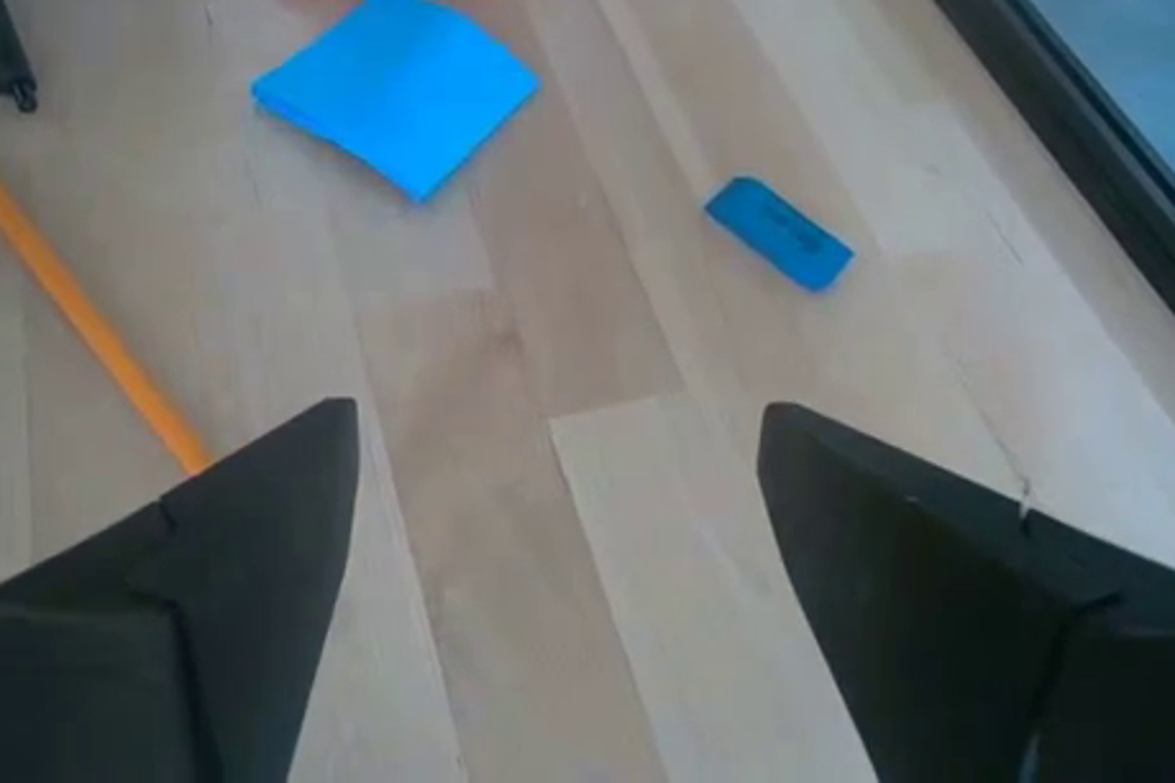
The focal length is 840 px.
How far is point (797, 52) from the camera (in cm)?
34.7
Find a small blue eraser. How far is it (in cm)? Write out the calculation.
Pixel: (779, 234)
Edges: (721, 189), (838, 277)
Size in the image = sqrt((838 - 721)^2 + (277 - 189)^2) = 146 px
True size: about 5.0 cm
Distance = focal length * true size / size in the image = 840 * 5.0 / 146 = 28.8 cm
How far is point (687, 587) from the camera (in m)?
0.23
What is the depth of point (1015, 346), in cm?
28.6
